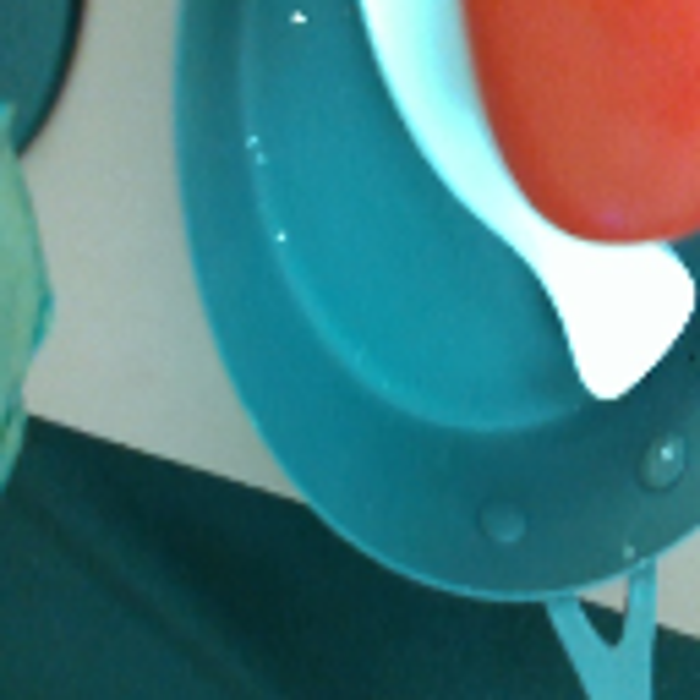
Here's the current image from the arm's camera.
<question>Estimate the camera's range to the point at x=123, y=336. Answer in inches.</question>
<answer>I'd estimate 8.3 inches.</answer>
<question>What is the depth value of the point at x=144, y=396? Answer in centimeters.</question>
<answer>It's 21.7 centimeters away.</answer>
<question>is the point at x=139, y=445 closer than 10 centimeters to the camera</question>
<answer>No.</answer>
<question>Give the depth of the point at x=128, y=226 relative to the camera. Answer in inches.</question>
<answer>I'd estimate 7.9 inches.</answer>
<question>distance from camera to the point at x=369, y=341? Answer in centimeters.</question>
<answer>18.7 centimeters, roughly.</answer>
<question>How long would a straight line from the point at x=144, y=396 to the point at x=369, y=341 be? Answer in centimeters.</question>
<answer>~7.9 centimeters</answer>
